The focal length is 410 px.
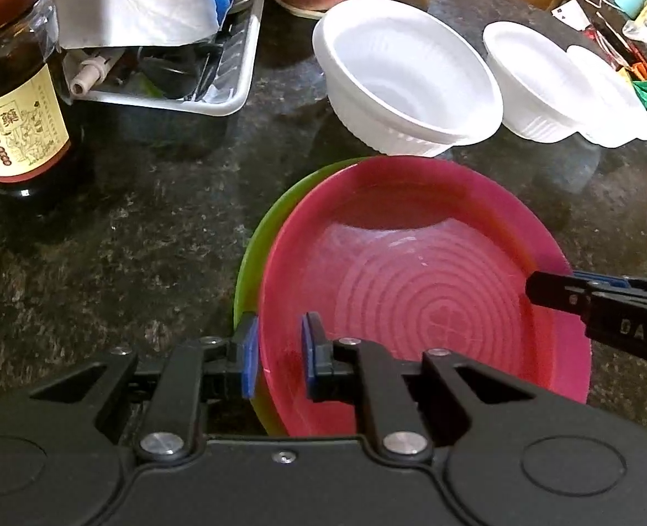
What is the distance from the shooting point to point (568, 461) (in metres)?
0.054

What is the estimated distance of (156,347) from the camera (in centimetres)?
18.9

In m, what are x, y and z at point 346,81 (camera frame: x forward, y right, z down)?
(0.208, 0.014, -0.098)

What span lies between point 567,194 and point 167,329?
34.5cm

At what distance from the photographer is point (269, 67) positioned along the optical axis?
287mm

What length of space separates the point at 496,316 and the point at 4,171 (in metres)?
0.263

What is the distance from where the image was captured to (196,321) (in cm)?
20.0

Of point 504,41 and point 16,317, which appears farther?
point 504,41

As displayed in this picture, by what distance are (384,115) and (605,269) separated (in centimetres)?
25.8

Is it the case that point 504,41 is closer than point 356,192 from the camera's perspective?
No

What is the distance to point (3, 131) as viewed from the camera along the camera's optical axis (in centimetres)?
13.3

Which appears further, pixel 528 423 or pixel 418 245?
pixel 418 245

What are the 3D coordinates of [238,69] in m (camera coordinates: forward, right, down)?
(0.250, -0.055, -0.128)

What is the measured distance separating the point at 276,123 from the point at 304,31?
0.121 m

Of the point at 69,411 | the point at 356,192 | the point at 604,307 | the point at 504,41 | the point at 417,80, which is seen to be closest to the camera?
the point at 69,411

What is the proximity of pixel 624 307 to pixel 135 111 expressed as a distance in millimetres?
298

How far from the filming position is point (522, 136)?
0.331 m

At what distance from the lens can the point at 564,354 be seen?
0.199 meters

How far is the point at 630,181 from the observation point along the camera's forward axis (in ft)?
1.274

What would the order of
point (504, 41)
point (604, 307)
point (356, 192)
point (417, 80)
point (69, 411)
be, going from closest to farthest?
point (69, 411) → point (604, 307) → point (356, 192) → point (417, 80) → point (504, 41)

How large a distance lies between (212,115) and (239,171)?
0.049 metres

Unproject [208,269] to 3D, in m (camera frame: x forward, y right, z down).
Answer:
(0.213, -0.061, 0.004)

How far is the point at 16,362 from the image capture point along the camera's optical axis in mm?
162
